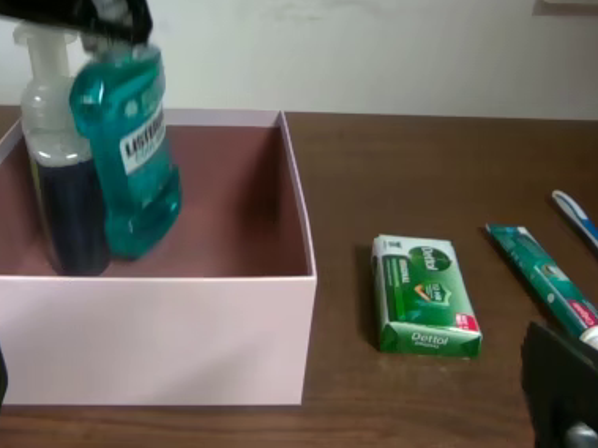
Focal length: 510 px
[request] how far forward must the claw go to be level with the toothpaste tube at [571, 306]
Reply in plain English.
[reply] Roughly 18.5 cm ahead of the tips.
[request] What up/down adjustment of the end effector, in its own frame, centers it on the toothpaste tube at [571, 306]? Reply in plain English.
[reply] It's 14.1 cm down.
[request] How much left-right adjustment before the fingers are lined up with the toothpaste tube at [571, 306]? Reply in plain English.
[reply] Probably 20.2 cm to the right.
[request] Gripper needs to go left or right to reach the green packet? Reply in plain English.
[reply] Right, that's it.
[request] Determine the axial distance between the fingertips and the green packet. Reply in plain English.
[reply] Roughly 17.5 cm.
